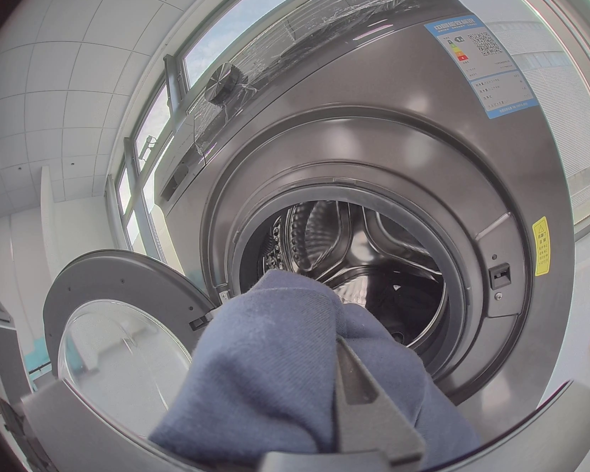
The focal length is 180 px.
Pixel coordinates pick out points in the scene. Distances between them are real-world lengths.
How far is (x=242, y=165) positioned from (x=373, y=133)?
160mm

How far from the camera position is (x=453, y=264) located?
13.0 cm

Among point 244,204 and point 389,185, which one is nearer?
point 389,185

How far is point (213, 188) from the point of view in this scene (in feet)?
0.86

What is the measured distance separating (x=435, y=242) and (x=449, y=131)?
0.321ft

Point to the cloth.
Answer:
[270,369]

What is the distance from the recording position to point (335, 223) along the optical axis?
48.7 cm

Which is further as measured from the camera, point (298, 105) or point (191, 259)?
point (191, 259)

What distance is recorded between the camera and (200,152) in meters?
0.25

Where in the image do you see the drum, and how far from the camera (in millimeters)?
(370, 262), 450 millimeters

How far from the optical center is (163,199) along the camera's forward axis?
0.34m

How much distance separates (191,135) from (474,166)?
0.37 meters

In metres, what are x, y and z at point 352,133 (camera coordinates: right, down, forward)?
(0.052, -0.096, 0.153)

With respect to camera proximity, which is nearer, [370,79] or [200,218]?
[370,79]

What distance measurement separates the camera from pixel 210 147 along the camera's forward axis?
24.0 cm

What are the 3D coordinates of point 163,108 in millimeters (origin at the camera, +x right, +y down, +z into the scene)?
(-1360, -1274, 1424)

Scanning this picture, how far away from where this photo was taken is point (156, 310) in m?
0.26

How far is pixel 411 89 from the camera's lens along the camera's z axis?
0.11 meters

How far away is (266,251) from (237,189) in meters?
0.11
